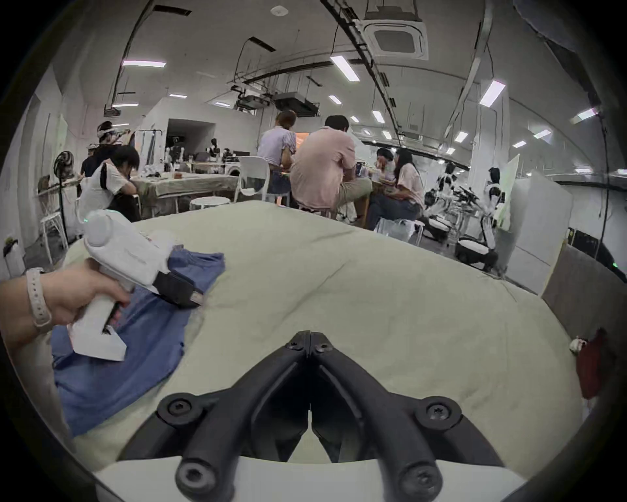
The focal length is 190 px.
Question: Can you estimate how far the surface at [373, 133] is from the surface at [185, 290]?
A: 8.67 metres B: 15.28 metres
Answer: A

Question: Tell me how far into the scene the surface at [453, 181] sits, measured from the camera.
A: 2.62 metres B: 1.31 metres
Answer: A

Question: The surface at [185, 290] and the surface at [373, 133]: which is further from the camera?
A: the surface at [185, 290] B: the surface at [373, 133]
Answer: B

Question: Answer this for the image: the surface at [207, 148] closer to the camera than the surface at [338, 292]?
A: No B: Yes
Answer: A

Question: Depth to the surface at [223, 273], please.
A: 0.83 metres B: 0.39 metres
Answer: B

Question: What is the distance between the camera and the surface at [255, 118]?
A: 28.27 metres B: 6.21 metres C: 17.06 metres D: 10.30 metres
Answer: B

